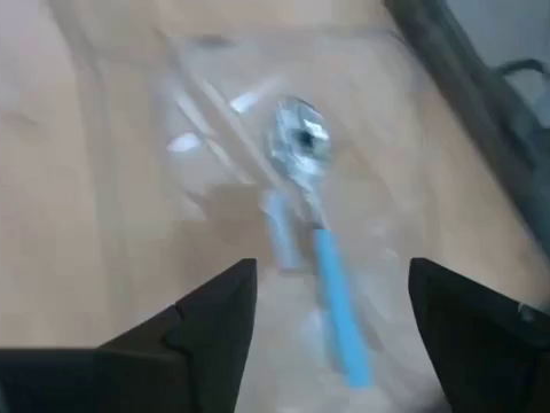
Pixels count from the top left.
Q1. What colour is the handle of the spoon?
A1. The handle of the spoon is blue.

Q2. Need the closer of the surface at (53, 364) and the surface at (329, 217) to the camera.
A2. surface at (53, 364)

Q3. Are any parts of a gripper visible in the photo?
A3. Yes, they are.

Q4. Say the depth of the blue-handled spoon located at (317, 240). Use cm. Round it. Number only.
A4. 20

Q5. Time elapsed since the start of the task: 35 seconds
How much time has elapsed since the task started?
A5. 35 seconds

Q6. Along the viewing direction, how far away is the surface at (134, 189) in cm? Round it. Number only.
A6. 20

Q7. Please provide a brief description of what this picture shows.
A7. The slightly blurred picture shows a spoon lying in a clear plastic tray on a light brown surface, with two black gripper fingers at the lower edge.

